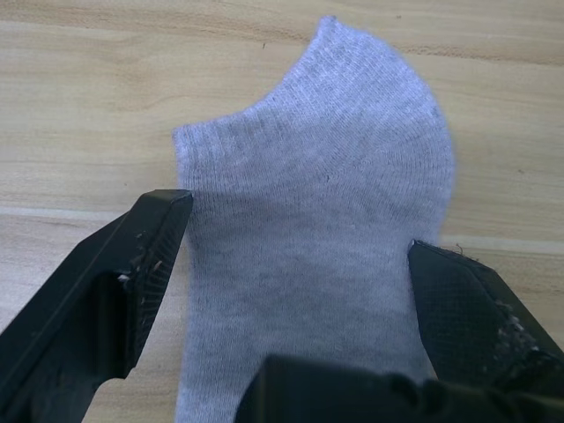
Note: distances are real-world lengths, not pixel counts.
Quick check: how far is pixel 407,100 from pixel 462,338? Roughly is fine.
Around 3 inches
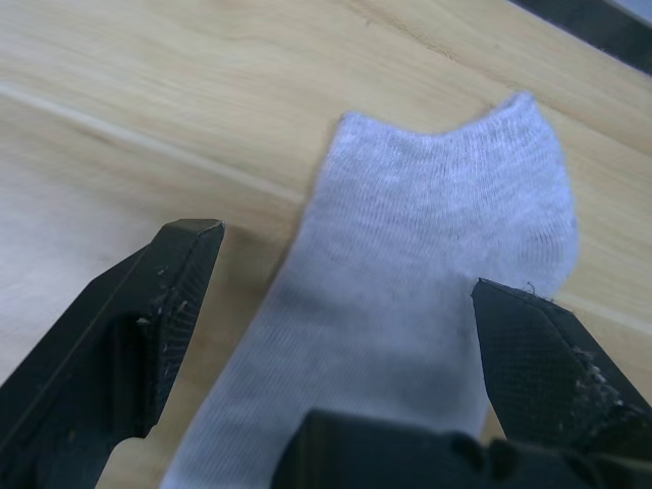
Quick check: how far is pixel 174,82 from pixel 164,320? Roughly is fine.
Around 3 inches
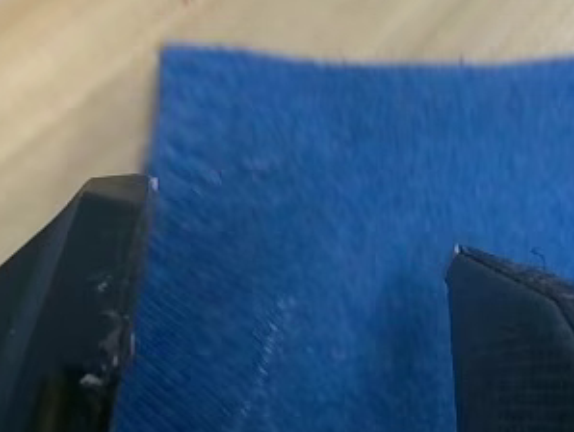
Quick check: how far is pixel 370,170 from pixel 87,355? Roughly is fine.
Around 3 inches
